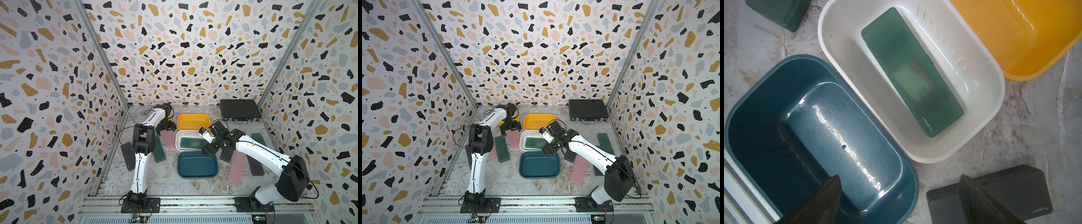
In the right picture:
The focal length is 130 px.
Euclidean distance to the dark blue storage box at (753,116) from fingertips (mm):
226
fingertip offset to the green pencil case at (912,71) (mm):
right: 17, up: 50, forward: 146
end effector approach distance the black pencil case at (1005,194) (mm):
65
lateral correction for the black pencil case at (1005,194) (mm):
right: 169
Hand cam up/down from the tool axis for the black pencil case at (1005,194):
down
